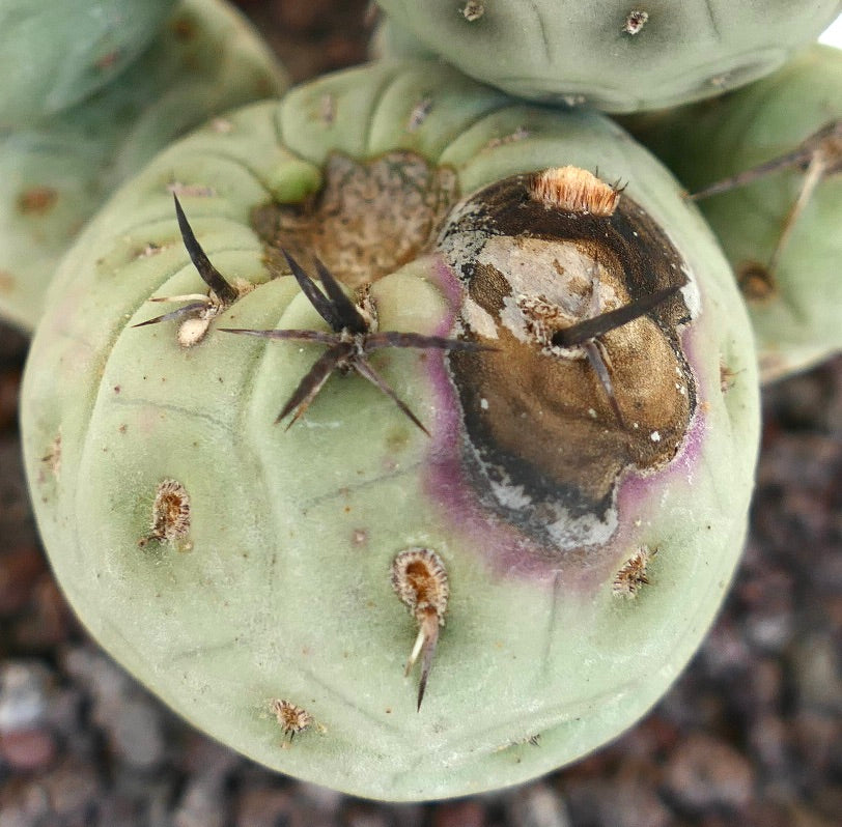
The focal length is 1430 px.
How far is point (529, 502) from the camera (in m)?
0.073
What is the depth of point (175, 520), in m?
0.075
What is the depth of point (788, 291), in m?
0.103
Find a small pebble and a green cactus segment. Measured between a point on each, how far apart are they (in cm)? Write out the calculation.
Small pebble: at (707, 774), depth ~ 12.9 cm
Green cactus segment: at (355, 474), depth ~ 7.2 cm
Difference across the image ~ 4.1 cm
Depth difference = 12.9 - 7.2 = 5.7 cm
Straight-line distance = sqrt(difference across the image**2 + depth difference**2) = sqrt(4.1**2 + 5.7**2) = 7.0 cm
